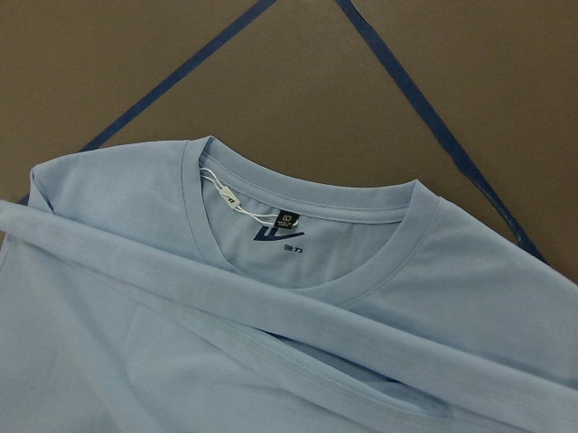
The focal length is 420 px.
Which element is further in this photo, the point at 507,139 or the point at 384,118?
the point at 384,118

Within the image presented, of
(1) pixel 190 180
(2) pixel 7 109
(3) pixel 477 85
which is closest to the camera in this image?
(3) pixel 477 85

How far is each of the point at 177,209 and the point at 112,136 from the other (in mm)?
92

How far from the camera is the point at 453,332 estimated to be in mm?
269

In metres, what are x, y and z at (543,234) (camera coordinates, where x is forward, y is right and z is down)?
(0.259, 0.157, 0.012)

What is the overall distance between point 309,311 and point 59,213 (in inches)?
9.36

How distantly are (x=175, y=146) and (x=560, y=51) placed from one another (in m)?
0.28

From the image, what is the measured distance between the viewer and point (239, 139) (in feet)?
1.07

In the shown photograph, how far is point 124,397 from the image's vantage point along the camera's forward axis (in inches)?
13.05

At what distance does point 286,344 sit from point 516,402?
5.70 inches

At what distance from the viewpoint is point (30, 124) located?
0.39m

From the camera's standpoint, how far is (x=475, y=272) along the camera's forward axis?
0.870 ft

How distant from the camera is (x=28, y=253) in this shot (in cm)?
37.2

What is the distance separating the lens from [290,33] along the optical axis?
320mm

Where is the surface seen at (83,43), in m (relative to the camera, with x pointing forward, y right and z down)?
(0.376, -0.186, -0.155)

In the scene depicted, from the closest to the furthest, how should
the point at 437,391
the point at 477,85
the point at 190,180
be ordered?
the point at 437,391, the point at 477,85, the point at 190,180

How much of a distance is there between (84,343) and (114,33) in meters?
0.27

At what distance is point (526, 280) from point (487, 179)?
0.07 m

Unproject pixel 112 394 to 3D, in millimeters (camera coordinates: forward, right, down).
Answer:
(335, -143, 145)

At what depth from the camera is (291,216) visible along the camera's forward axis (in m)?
0.30

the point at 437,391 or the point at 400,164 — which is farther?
the point at 400,164

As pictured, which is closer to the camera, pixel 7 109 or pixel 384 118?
pixel 384 118

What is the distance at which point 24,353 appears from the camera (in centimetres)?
36.4
